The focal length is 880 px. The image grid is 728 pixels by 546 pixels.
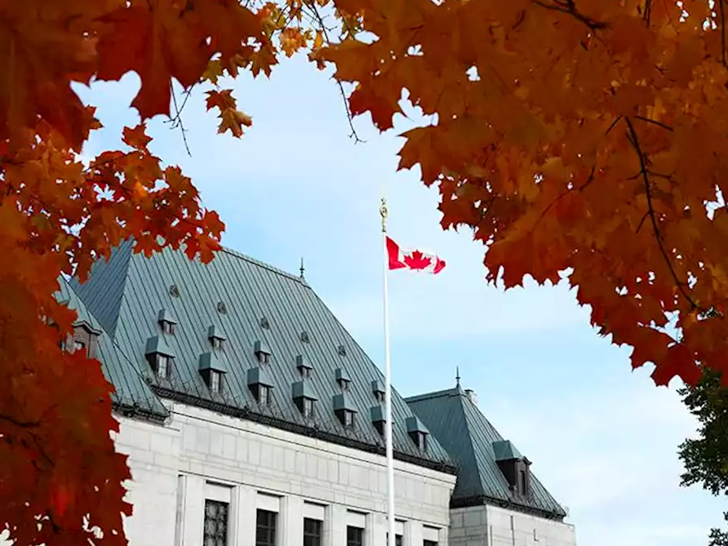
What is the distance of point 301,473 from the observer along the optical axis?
37935 millimetres

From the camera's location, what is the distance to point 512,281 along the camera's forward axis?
431 centimetres

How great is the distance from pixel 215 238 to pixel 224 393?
2869cm

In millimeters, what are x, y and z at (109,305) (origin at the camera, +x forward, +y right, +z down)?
(36599, -10563, 1361)

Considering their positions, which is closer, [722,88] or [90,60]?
[90,60]

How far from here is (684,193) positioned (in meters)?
4.02

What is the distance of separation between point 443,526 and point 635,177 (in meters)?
43.7

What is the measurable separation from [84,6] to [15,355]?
1.49m

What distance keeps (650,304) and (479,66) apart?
1954mm

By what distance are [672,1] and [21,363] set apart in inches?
152

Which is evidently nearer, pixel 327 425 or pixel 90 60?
pixel 90 60

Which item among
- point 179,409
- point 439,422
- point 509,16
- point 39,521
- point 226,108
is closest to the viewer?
point 509,16

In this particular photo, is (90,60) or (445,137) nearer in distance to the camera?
(90,60)

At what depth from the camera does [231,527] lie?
113 ft

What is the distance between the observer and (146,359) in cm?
3472

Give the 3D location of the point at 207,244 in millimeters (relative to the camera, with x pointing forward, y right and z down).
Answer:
(8459, -1498, -272)

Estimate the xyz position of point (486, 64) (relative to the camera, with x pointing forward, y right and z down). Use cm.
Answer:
(317, 44, -74)

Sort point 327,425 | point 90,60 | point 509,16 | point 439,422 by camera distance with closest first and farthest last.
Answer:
point 90,60, point 509,16, point 327,425, point 439,422

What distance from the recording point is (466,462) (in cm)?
4874

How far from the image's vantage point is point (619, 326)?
4.66 m

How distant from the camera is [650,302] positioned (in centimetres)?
455

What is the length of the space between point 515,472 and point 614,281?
4696 cm

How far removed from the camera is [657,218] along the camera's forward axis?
4.24 metres
